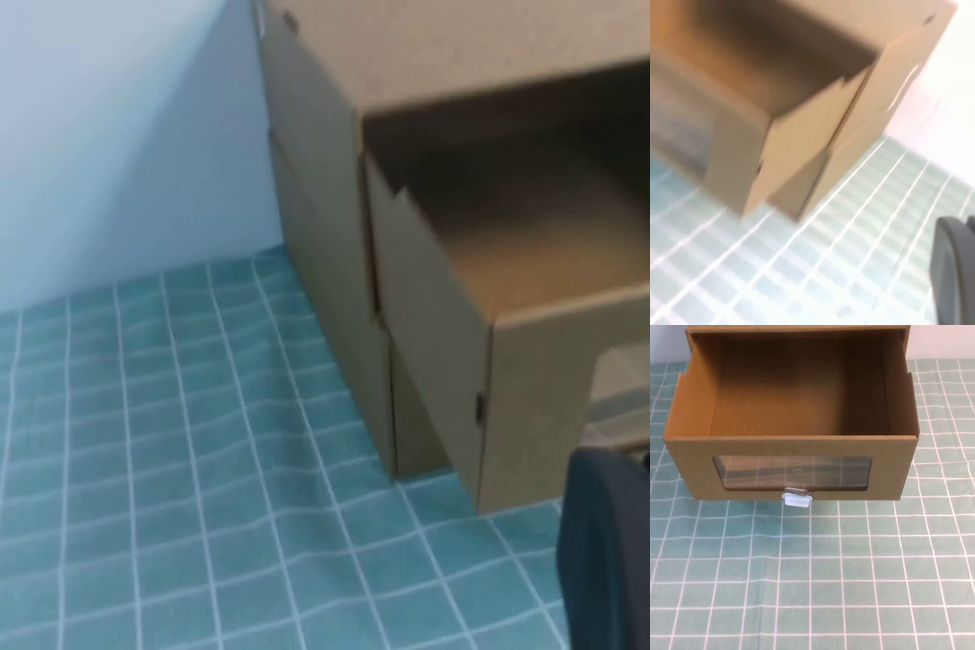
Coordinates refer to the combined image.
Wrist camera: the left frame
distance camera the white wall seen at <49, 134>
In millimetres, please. 700 mm
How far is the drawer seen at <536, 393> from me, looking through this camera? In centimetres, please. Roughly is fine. 34 cm
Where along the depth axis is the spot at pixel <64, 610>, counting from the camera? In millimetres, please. 506 mm
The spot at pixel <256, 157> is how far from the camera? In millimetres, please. 770 mm
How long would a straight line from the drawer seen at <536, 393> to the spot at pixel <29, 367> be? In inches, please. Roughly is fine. 20 in
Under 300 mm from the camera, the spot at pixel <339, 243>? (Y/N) N
